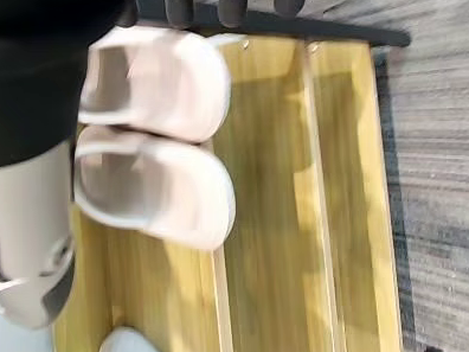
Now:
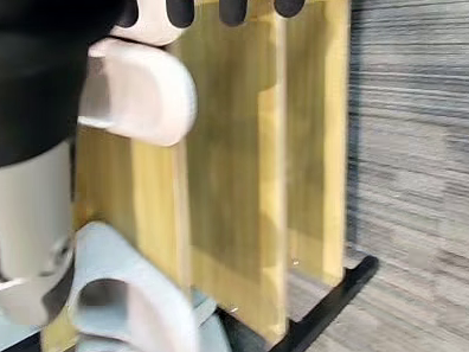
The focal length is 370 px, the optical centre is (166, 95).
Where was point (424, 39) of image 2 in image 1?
[459, 104]
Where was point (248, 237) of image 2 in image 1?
[296, 338]
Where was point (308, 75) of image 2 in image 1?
[340, 147]
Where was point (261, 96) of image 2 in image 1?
[296, 178]
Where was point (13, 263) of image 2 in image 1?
on the gripper
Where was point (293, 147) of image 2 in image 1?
[332, 225]
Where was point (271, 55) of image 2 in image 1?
[303, 133]
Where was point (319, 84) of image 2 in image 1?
[353, 156]
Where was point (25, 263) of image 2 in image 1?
on the gripper
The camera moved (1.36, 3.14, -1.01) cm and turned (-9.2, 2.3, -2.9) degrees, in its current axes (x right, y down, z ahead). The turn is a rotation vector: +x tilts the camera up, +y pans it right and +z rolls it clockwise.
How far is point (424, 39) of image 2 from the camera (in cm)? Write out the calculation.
Match in image 1: (459, 104)
Lens distortion: small
With the camera's turn undone = (459, 104) rotated by (9.2, -2.3, 2.9) degrees = (438, 59)
Disparity in y = 59 − 39 = 20 px
Pixels from centre = 59 − 95 = -36 px
Depth = (focal length × move down − pixels from centre × move ahead) / disparity = (370 × 3.14 − (-36) × (-1.01)) / 20 = (1161.8 − 36.36) / 20 = 1125.44 / 20 = 56.3 cm
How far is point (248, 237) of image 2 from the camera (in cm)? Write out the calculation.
Match in image 1: (296, 338)
Lens distortion: small
With the camera's turn undone = (296, 338) rotated by (9.2, -2.3, 2.9) degrees = (260, 263)
Disparity in y = 263 − 237 = 26 px
Pixels from centre = 263 − 95 = 168 px
Depth = (focal length × move down − pixels from centre × move ahead) / disparity = (370 × 3.14 − 168 × (-1.01)) / 26 = (1161.8 − (-169.68)) / 26 = 1331.48 / 26 = 51.2 cm
